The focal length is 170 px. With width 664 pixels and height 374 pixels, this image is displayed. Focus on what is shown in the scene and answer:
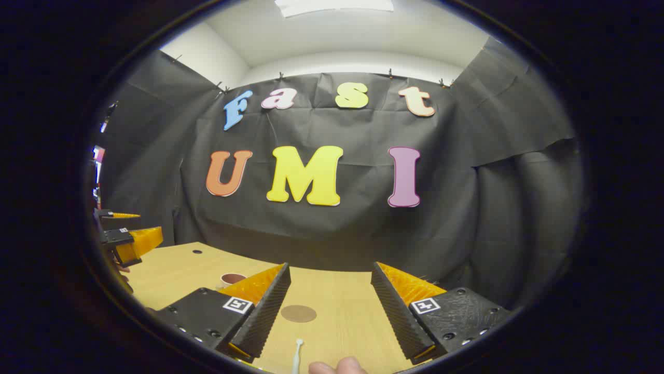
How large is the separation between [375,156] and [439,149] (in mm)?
366

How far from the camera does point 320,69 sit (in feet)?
3.005

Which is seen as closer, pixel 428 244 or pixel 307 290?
pixel 307 290

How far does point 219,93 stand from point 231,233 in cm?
134.2

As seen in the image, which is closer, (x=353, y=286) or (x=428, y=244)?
(x=353, y=286)

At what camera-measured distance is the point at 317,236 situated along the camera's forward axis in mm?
689

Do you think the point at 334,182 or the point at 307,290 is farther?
the point at 334,182

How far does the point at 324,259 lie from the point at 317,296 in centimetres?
24.3

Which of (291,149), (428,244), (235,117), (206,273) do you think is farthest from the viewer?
(235,117)

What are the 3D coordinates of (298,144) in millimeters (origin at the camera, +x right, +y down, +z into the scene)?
(-177, -273, 782)

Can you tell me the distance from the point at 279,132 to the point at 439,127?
2.886ft

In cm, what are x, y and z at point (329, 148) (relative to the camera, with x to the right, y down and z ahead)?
(-1.8, -23.5, 75.5)

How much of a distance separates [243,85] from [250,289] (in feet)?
5.025

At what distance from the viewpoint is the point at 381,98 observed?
810 mm

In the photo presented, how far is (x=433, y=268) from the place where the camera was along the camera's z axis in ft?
2.019

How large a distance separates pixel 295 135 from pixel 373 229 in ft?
2.097

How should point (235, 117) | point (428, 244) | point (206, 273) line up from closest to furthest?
point (206, 273) < point (428, 244) < point (235, 117)

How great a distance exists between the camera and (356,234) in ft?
2.233

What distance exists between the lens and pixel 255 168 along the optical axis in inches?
30.74

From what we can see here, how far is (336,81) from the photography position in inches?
33.66

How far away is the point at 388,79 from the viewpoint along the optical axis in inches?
33.11

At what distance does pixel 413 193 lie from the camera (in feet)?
2.184

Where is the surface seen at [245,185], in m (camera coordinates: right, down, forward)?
(-0.451, -0.043, 0.764)
